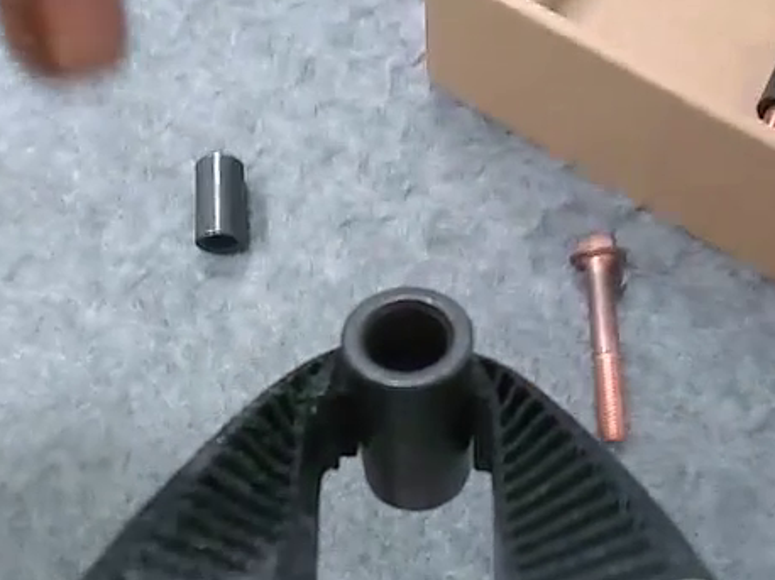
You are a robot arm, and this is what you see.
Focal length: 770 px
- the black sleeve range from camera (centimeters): 11
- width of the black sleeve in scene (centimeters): 2
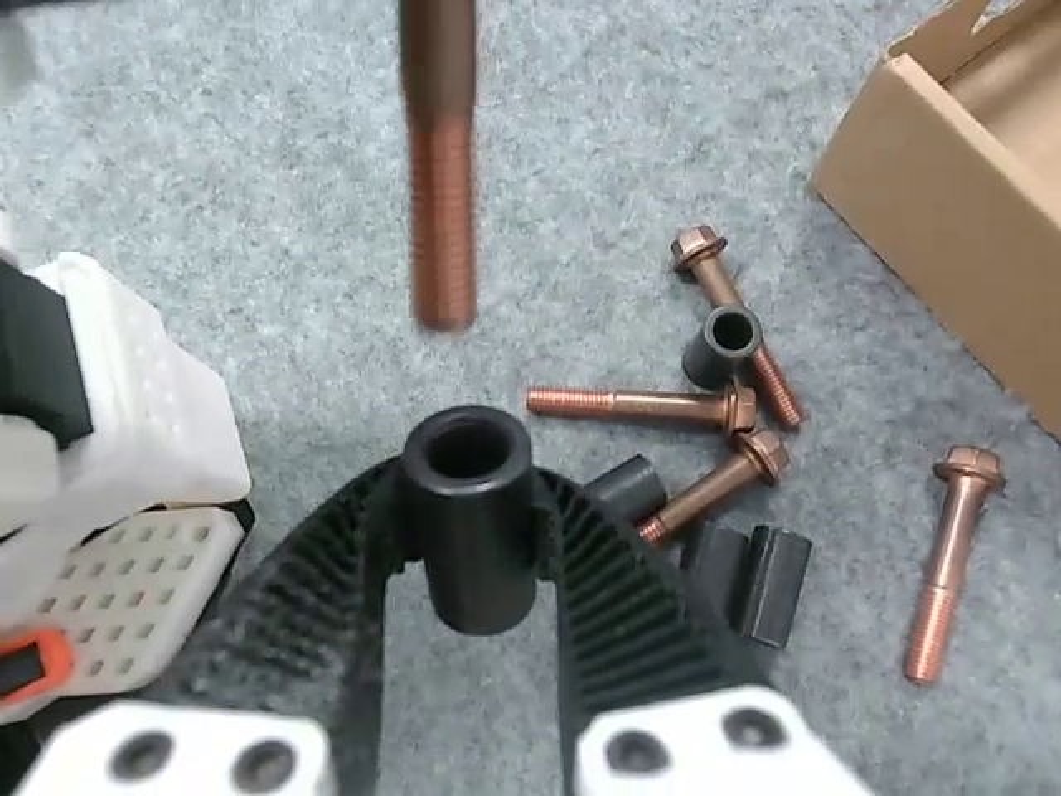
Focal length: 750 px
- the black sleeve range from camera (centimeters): 12
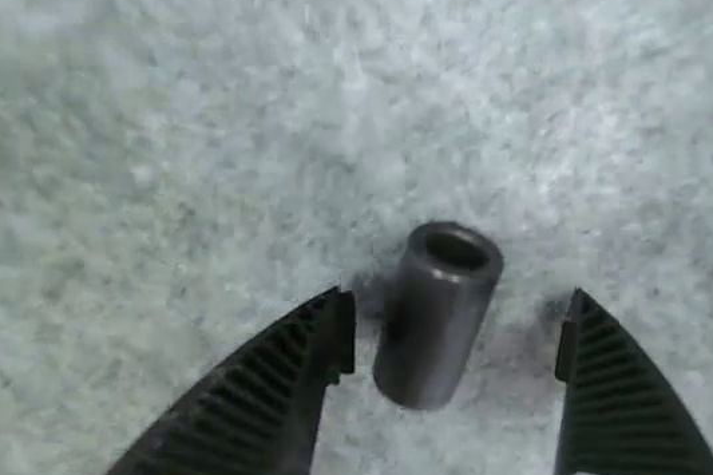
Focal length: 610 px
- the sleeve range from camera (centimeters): 10
